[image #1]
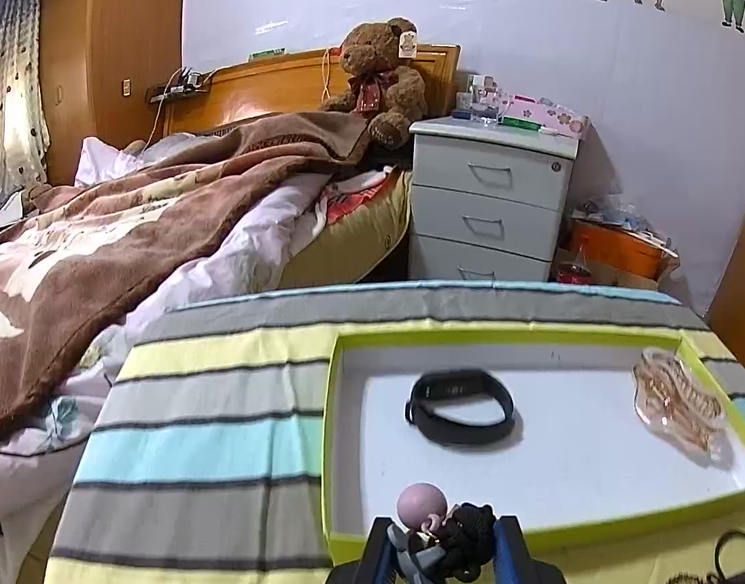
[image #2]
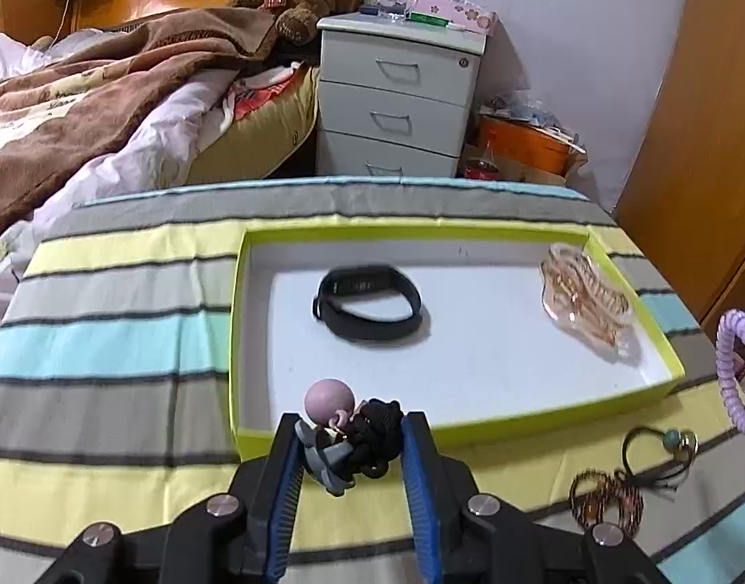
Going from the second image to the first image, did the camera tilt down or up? up
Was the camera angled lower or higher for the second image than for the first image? lower
